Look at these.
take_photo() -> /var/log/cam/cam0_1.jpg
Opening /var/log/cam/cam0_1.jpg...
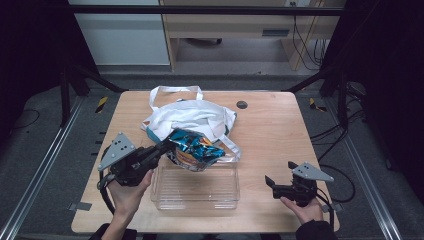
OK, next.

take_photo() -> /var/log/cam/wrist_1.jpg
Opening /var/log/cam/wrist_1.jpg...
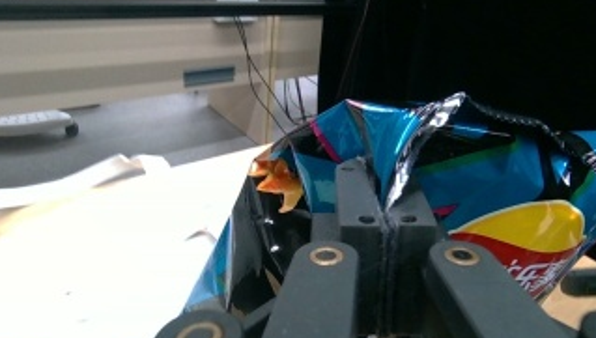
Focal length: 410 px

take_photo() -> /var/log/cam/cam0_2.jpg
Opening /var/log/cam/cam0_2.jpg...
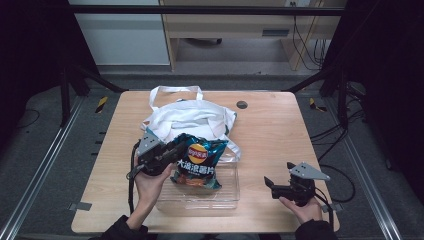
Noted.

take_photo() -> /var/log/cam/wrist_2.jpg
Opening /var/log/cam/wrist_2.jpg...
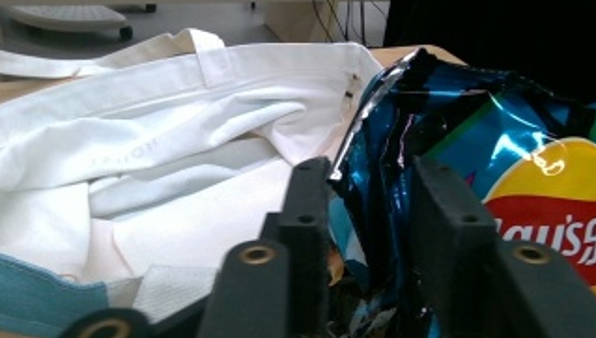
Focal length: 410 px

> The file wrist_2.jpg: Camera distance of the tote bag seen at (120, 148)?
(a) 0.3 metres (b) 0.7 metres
a
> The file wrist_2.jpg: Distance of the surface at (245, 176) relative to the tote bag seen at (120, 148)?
0.1 metres
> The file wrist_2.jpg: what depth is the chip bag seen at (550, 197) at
0.1 metres
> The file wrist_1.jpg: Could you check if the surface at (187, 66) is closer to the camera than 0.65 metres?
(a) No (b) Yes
a
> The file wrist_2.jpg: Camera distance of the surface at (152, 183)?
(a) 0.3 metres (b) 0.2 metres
a
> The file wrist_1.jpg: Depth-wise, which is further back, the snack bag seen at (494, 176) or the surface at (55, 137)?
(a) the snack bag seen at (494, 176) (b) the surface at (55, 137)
b
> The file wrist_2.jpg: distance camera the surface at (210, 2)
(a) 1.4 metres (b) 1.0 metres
a
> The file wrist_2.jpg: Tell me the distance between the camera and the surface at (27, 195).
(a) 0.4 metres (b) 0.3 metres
b
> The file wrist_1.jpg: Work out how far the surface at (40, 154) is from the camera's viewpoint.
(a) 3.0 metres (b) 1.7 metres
b
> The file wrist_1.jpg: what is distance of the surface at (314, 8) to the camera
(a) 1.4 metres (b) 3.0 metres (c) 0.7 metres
a
